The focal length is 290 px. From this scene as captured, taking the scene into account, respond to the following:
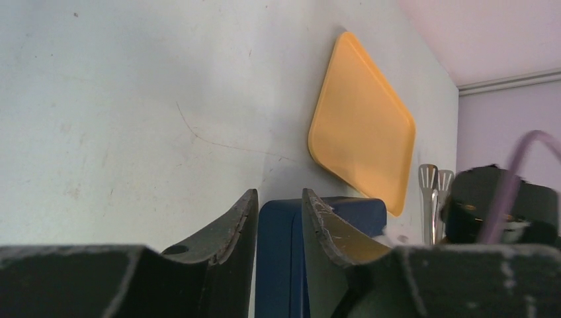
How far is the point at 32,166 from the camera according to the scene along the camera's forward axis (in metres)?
0.188

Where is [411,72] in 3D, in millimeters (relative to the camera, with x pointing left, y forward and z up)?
(-290, 637, 196)

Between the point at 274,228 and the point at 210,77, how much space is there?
166 mm

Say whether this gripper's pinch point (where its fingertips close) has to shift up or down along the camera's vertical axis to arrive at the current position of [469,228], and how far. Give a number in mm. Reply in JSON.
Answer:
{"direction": "down", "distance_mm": 33}

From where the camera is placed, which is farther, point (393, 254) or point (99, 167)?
point (99, 167)

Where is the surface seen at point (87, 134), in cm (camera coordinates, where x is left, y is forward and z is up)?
(14.5, 21.0, 1.9)

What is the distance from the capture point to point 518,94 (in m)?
0.827

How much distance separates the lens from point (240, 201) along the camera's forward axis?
4.80 inches

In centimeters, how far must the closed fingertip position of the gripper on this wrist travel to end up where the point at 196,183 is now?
14.4

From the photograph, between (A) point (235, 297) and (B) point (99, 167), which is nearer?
(A) point (235, 297)

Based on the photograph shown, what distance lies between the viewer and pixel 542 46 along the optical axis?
67.7cm

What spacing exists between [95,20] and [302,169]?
0.859ft

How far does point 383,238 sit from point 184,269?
0.394 m

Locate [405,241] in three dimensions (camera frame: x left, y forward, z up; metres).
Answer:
(-0.257, 0.593, -0.171)

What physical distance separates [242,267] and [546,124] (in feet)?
3.327

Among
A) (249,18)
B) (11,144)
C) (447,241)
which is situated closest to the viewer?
(11,144)

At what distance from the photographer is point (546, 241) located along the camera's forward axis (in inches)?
7.47

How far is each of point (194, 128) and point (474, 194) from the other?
240 millimetres

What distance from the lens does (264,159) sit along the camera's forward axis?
33.0cm

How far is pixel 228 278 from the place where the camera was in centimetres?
6.4

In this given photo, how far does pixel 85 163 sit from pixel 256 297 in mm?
214

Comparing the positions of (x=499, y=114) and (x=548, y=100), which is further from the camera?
(x=499, y=114)

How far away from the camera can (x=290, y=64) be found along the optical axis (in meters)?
0.363

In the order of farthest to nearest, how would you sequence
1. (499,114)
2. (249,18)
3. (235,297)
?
(499,114)
(249,18)
(235,297)

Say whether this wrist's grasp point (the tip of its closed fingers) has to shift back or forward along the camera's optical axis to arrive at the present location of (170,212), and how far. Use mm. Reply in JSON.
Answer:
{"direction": "forward", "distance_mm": 103}

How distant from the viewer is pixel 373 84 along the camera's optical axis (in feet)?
1.662

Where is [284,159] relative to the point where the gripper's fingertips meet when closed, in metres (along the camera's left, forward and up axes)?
(-0.004, 0.202, 0.018)
